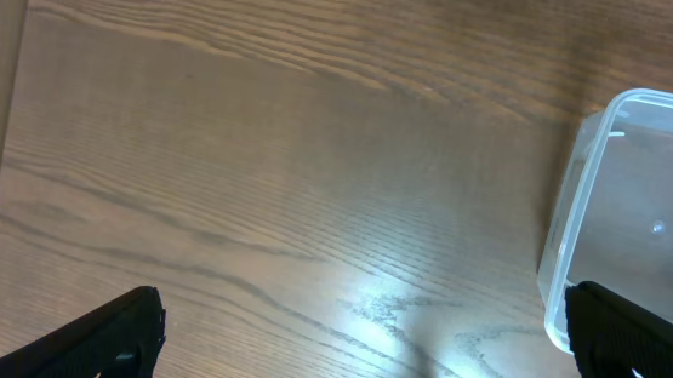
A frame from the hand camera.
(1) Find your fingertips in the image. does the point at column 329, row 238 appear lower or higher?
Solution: In the image, the point at column 329, row 238 appears higher than the fingertips.
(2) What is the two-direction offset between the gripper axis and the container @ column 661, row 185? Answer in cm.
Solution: It's 24.9 cm right and 9.7 cm down in the gripper's frame.
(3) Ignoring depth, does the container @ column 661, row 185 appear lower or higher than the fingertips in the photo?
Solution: In the photo, the container @ column 661, row 185 appears higher than the fingertips.
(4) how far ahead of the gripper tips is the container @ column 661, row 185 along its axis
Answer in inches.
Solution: Something like 9.0 in.
